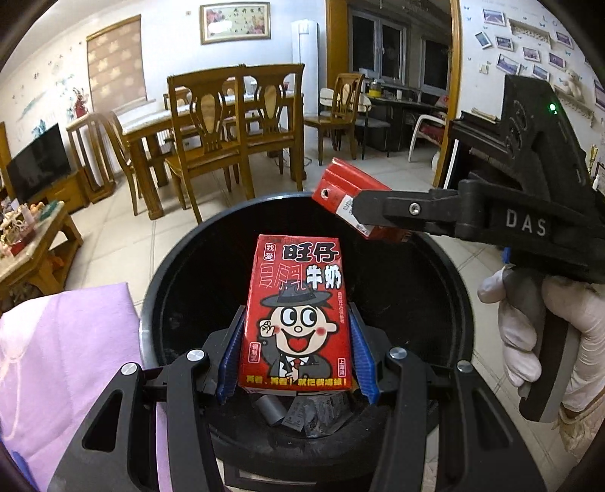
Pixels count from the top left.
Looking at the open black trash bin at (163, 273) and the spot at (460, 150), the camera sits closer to the open black trash bin at (163, 273).
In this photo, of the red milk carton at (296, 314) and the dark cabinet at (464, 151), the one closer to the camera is the red milk carton.
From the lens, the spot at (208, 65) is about 226 centimetres away.
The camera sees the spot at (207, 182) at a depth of 213 centimetres.
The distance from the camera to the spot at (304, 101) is 293 centimetres.
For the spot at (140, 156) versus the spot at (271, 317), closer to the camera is the spot at (271, 317).
